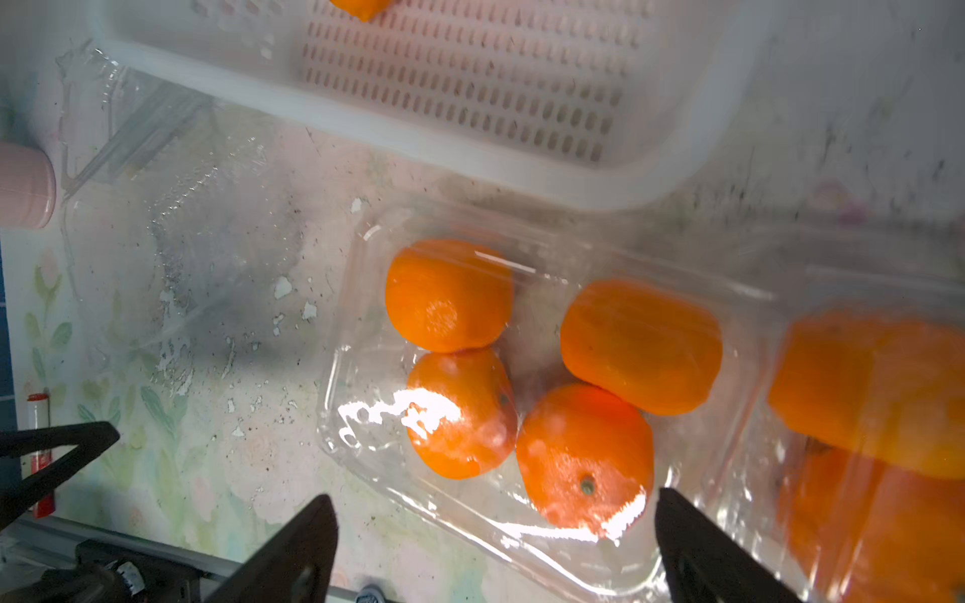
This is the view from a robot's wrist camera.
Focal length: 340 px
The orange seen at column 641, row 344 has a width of 5.2 cm.
